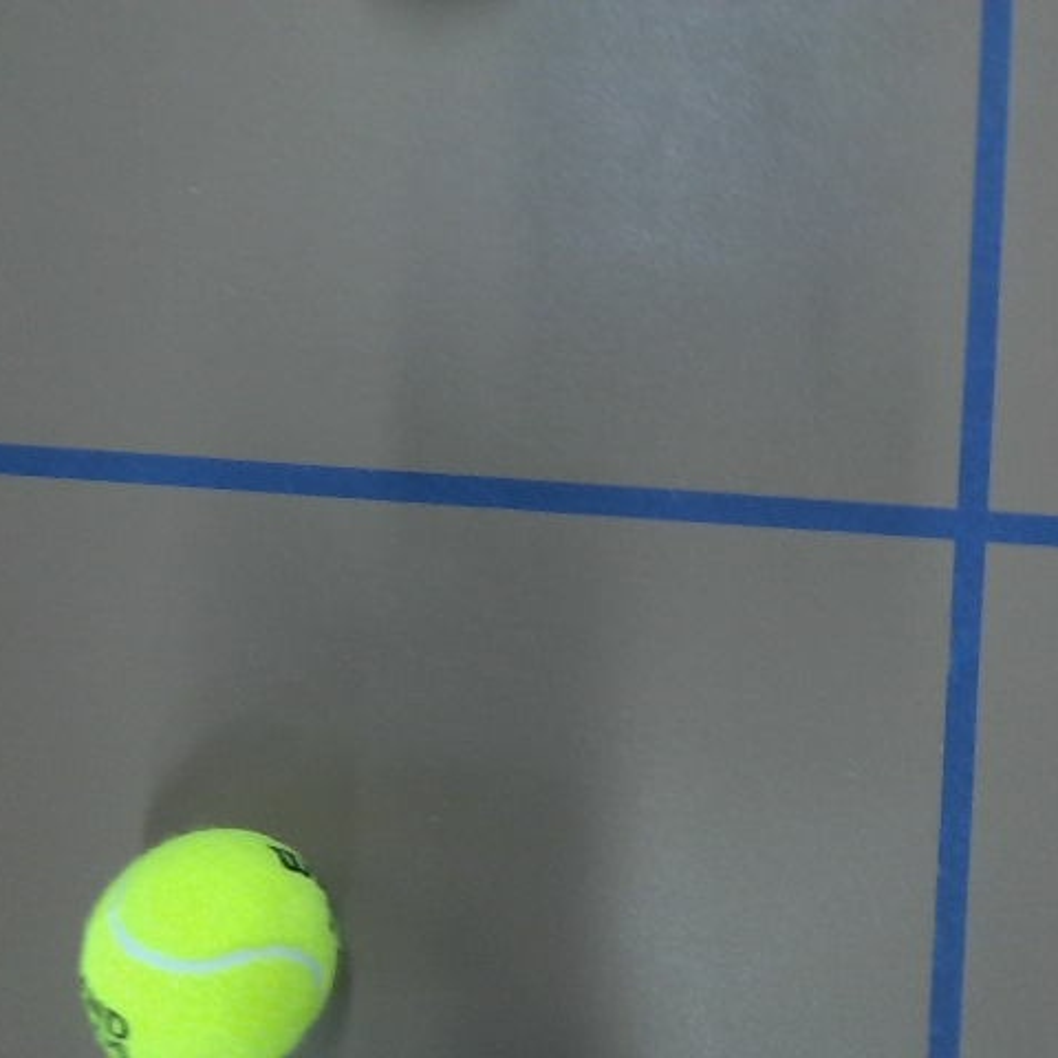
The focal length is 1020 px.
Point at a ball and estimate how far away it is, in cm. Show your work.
Position in the image: (210, 946)
Opposite edges: (82, 943), (338, 943)
Size in pixels = 338 - 82 = 256 px
Actual size ≈ 6.8 cm
Depth = focal length · actual size / size in pixels = 1020 · 6.8 / 256 = 27.1 cm
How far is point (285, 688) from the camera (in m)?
0.333
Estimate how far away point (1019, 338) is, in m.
0.334
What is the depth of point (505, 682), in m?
0.332
